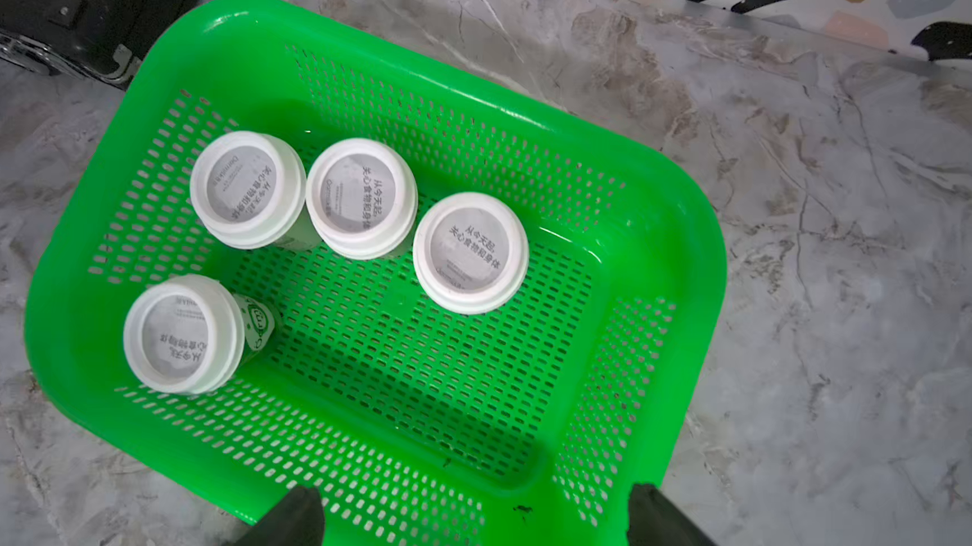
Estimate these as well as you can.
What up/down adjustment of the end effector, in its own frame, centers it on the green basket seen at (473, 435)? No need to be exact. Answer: 5 in down
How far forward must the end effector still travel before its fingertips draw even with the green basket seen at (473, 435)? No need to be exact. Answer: Approximately 6 in
